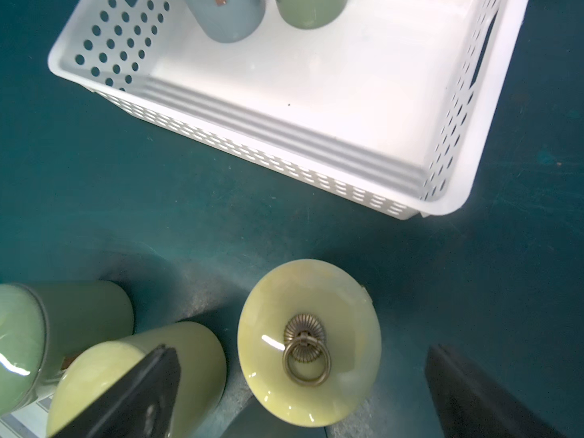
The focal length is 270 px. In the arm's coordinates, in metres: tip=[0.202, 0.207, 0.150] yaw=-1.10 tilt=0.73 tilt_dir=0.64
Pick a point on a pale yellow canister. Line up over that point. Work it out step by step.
Pale yellow canister: pixel (307, 342)
Spot straight below the gripper: (311, 344)
Offset right in the image ≈ -0.002 m
Offset up in the image ≈ 0.001 m
Image right, in the arm's axes = (cos(yaw), sin(yaw)) = (cos(-1.10), sin(-1.10)) = (0.454, -0.891)
Image up, in the arm's axes = (-sin(yaw), cos(yaw)) = (0.891, 0.454)
Move = offset right * image right + offset up * image up = -0.002 * (0.454, -0.891) + 0.001 * (0.891, 0.454) = (0.000, 0.002) m
Target = tip + move = (0.202, 0.207) + (0.000, 0.002) = (0.202, 0.209) m
Length of the move = sqrt(0.000^2 + 0.002^2) = 0.002 m
Lined up before moving (within 0.02 m)? 0.002 < 0.02, so yes
